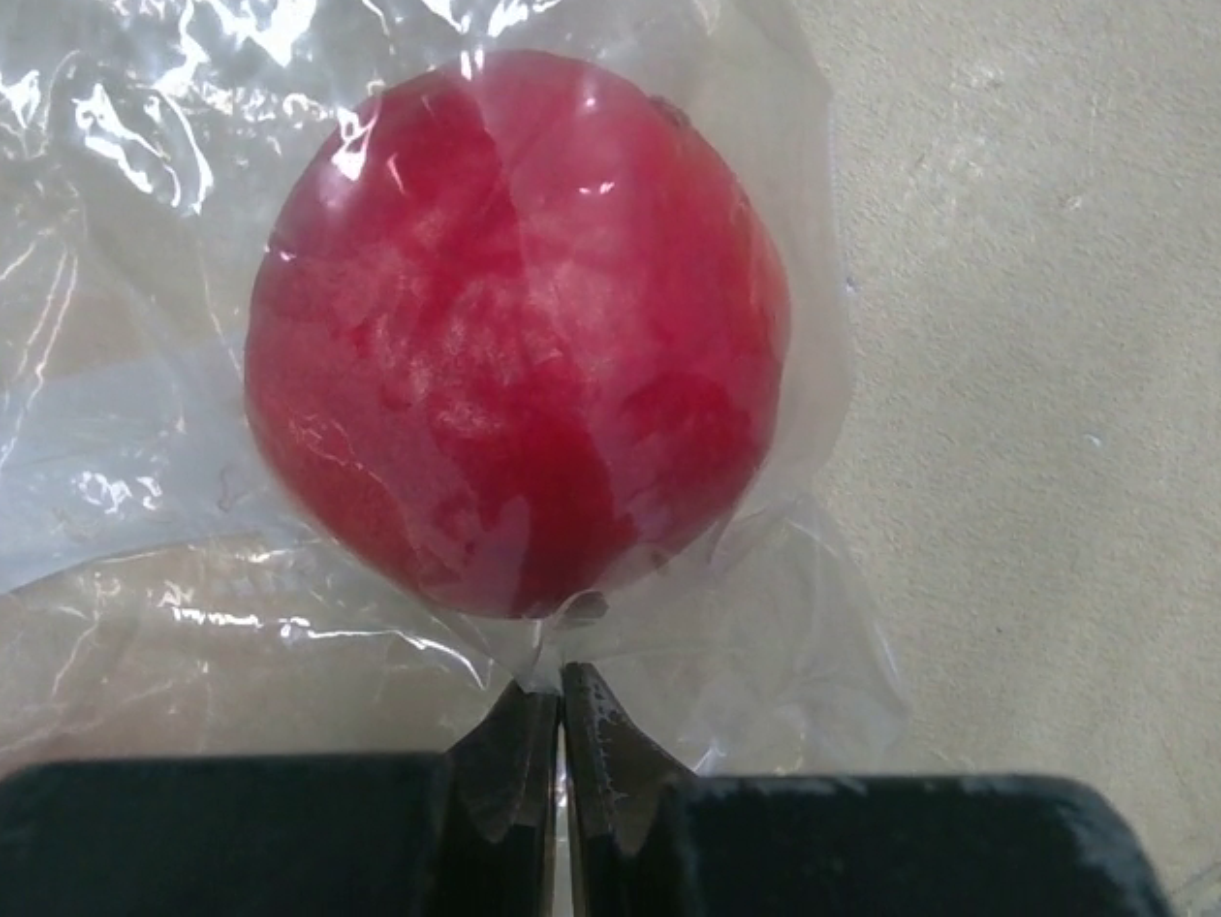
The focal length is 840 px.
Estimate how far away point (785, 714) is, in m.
0.169
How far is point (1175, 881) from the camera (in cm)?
17.4
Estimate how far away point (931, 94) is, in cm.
15.7
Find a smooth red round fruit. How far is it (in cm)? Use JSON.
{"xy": [516, 344], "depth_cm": 9.9}
